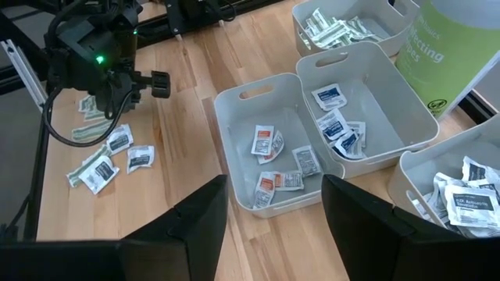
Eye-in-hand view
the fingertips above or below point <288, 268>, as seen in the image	above
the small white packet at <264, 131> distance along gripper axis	319 millimeters
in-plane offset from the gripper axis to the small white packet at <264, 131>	5 millimeters right and 83 millimeters down
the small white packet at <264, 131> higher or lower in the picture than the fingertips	higher
